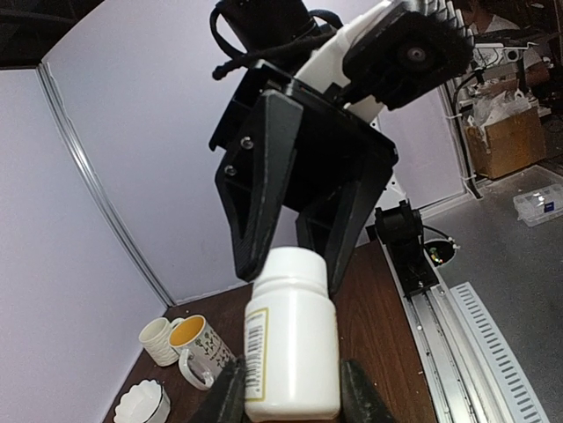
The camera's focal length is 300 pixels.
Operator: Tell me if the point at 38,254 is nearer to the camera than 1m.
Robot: yes
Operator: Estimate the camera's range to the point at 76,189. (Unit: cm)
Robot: 75.1cm
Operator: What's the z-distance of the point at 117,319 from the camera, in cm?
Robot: 72.8cm
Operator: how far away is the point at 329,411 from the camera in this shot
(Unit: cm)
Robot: 7.3cm
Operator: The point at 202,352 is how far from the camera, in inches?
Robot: 19.0in
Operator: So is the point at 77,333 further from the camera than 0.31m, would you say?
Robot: yes
